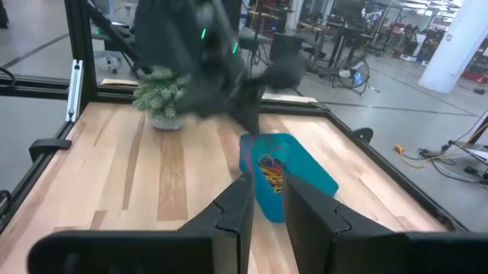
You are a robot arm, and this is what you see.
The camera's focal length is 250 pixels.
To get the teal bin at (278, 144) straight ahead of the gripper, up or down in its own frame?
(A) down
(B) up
(A)

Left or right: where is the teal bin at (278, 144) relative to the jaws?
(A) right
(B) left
(A)

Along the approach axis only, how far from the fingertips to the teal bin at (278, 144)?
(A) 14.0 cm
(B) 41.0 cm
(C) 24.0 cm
(B)

